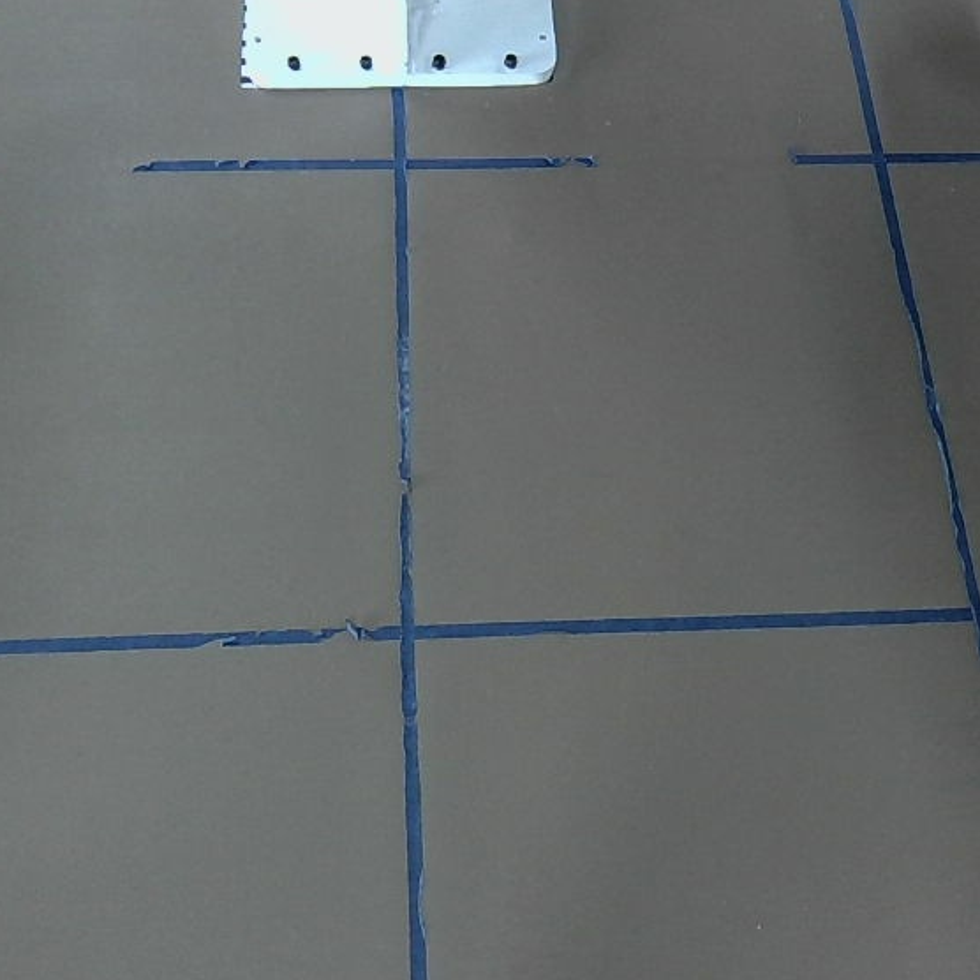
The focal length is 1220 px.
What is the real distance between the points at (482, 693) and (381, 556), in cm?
12.1
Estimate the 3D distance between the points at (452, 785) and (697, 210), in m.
0.505
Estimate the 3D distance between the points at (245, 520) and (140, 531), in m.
0.073
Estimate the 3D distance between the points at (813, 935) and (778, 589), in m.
0.229
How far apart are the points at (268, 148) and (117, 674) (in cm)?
44.9
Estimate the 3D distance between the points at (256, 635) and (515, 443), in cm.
23.2
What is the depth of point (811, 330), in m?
0.954
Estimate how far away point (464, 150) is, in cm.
100.7
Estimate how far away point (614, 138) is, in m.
1.014
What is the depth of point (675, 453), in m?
0.900
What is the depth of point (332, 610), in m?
0.844
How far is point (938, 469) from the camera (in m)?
0.907
